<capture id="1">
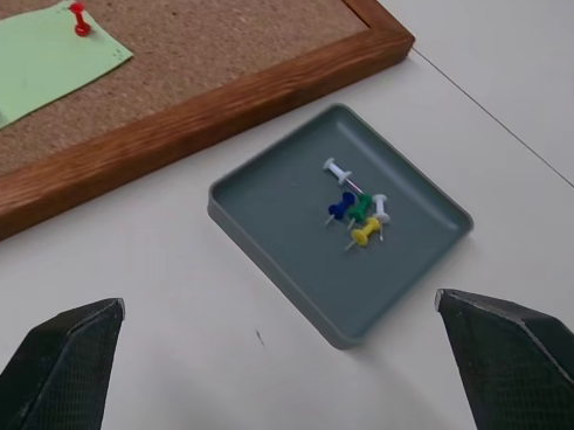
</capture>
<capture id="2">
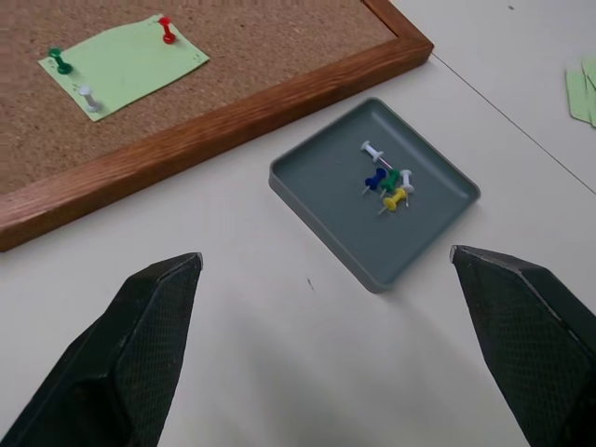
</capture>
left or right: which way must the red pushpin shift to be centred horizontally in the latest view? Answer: right
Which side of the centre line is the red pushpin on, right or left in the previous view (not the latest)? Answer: left
